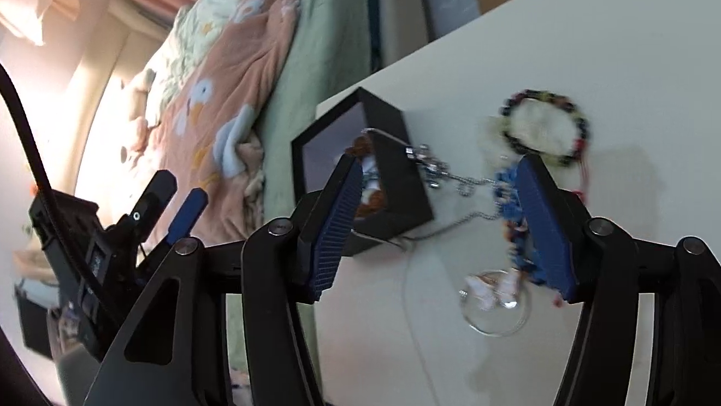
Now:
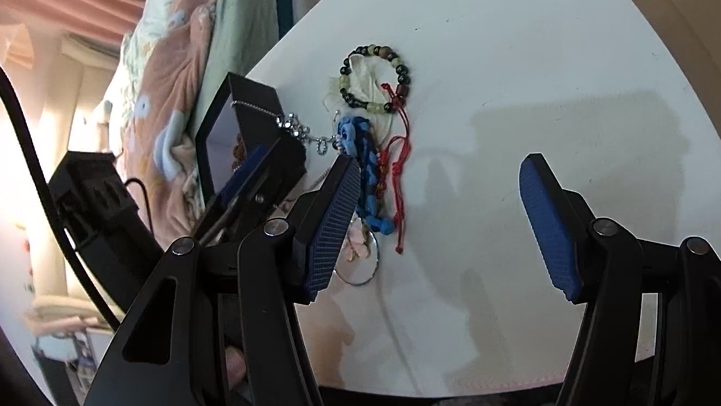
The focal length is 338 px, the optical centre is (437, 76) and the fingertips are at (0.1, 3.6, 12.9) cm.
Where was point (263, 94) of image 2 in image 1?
[390, 117]
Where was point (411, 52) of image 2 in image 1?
[587, 105]
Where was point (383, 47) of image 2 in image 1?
[558, 96]
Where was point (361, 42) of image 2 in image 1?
[528, 86]
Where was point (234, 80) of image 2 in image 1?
[363, 98]
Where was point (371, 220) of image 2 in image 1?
[539, 274]
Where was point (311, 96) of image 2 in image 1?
[450, 129]
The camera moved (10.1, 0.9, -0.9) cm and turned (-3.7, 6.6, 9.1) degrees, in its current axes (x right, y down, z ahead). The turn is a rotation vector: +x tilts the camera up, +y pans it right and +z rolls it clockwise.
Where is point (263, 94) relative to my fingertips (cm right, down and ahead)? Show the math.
Match in image 1: (390, 117)
Lens distortion: too large to triangulate
Estimated depth: about 30.0 cm
Right of the camera: about -17.1 cm
Down from the camera: about 1.8 cm
Offset = (right, down, depth) - fingertips = (-17.1, 1.8, 30.0) - (0.1, 3.6, 12.9) = (-17.2, -1.8, 17.1) cm
Between the fingers? no
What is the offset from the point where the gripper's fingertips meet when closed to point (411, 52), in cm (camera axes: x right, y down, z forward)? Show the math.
Match in image 1: (587, 105)
Lens distortion: too large to triangulate
Estimated depth: about 23.9 cm
Right of the camera = (x - centre x) * depth / focal length = (411 - 437) * 23.9 / 338 = -1.8 cm
Down from the camera = (y - centre y) * depth / focal length = (52 - 76) * 23.9 / 338 = -1.7 cm
Offset = (right, down, depth) - fingertips = (-1.8, -1.7, 23.9) - (0.1, 3.6, 12.9) = (-1.9, -5.3, 11.0) cm
Between the fingers? no
